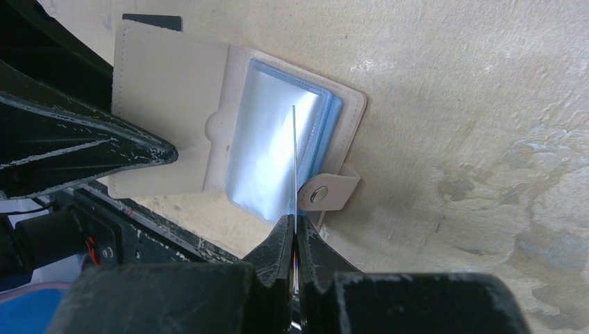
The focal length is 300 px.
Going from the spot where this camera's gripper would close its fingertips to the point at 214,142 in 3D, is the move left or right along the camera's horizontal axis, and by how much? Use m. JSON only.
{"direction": "left", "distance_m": 0.057}

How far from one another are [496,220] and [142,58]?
189mm

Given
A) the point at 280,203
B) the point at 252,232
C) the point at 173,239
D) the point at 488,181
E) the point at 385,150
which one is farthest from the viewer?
the point at 173,239

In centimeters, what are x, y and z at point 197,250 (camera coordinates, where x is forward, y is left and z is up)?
(28.3, 9.7, -7.5)

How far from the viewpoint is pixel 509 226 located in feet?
0.444

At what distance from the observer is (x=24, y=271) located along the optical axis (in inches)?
13.23

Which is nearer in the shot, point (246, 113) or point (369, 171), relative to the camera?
point (369, 171)

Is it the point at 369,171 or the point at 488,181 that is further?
the point at 369,171

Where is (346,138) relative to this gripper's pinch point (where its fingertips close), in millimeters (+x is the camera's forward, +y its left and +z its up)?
(17, -27, 44)

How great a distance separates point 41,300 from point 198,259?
452mm

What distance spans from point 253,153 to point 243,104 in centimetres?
3.2

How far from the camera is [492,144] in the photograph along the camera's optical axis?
0.132 m

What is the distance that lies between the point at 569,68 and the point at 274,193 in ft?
0.494

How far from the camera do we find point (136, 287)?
32mm

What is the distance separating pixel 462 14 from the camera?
12.8 cm

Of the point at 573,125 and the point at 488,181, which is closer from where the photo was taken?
the point at 573,125

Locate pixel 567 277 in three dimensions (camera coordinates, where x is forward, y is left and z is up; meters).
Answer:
(0.128, -0.114, -0.046)

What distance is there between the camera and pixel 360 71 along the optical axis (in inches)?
6.24

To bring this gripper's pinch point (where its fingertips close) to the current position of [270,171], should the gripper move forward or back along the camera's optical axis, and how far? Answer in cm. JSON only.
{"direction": "forward", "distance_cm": 4.0}

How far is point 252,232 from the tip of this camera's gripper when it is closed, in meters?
0.095

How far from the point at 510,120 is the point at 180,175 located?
0.610ft

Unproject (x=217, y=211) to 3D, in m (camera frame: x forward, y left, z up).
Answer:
(0.253, 0.069, -0.034)

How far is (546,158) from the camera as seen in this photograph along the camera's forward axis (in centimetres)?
12.3

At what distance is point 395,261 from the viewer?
17.1cm

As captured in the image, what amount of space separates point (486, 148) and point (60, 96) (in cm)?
18.9

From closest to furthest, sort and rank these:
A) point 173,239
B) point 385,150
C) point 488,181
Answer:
point 488,181 < point 385,150 < point 173,239

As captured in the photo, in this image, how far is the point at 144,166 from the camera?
0.169 meters
